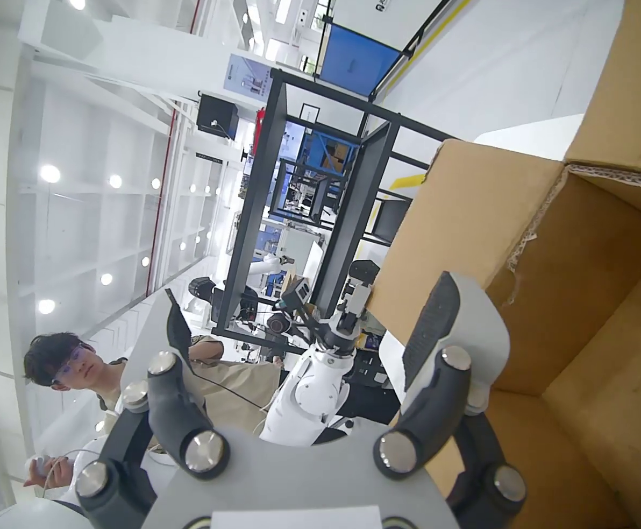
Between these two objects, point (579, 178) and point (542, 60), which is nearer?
point (579, 178)

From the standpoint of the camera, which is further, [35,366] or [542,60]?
[542,60]

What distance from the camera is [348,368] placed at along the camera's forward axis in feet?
1.454

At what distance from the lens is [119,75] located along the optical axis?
9.899 ft

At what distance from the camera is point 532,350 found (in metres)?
0.267

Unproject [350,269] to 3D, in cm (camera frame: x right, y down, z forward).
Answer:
(5.0, 1.5, 45.8)

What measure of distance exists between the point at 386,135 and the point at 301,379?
650mm

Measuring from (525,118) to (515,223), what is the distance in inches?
53.96

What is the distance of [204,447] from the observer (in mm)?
63

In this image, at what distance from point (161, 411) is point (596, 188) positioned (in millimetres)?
303

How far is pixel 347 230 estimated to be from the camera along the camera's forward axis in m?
0.882

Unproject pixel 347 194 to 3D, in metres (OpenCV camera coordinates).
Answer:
(0.097, -0.260, 1.018)

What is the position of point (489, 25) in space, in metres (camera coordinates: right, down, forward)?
(1.088, -1.534, 1.552)

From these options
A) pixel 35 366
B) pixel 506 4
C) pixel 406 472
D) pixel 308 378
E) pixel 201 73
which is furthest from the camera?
pixel 201 73

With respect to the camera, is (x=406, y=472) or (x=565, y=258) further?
(x=565, y=258)

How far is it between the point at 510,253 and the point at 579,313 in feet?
0.388

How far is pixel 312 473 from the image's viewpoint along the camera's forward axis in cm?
6.3

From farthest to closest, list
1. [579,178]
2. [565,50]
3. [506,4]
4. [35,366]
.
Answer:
1. [506,4]
2. [565,50]
3. [35,366]
4. [579,178]

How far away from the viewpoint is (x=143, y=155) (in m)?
4.709

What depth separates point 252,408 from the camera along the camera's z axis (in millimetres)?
906

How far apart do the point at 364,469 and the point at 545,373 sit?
33.6 cm

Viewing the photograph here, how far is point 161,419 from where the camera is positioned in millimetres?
69
